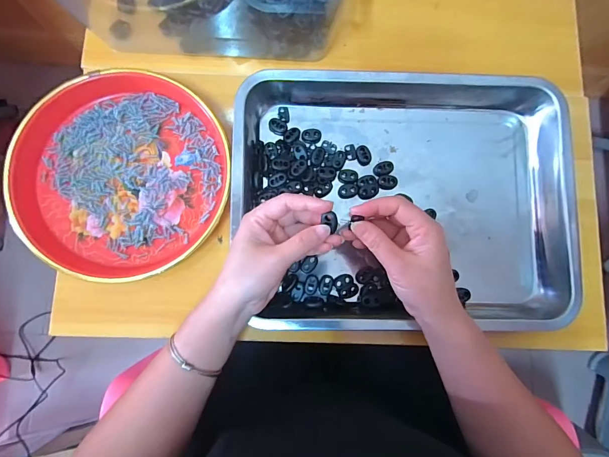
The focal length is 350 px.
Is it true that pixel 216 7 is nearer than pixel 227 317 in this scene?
No

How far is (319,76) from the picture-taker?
1.231ft

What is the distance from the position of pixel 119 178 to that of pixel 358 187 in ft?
0.86

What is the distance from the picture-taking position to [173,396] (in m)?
0.29

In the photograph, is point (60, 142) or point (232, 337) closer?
point (232, 337)

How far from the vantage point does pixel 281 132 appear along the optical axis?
394 millimetres

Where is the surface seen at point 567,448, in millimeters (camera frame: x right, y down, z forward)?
(238, 199, 311)

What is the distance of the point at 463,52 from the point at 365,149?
19.2 cm

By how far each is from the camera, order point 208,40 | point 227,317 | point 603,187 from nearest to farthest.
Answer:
point 227,317, point 208,40, point 603,187

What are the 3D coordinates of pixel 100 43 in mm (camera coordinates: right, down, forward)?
(-241, -218, 409)

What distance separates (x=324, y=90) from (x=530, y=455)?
403mm

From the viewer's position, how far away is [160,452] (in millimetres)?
279

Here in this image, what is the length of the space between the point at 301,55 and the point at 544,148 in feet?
0.98

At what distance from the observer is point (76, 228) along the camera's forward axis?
0.37 meters

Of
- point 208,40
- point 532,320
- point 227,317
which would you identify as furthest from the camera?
point 208,40

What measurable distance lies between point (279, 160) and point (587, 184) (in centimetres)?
37.2

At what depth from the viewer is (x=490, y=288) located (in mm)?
387

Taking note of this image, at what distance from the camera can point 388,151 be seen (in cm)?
39.8

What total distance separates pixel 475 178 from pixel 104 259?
1.377ft

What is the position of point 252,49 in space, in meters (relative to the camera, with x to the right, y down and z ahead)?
(-0.062, -0.212, 0.410)

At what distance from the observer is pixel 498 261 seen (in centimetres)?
39.0

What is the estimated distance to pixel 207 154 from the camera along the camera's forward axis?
0.39 meters
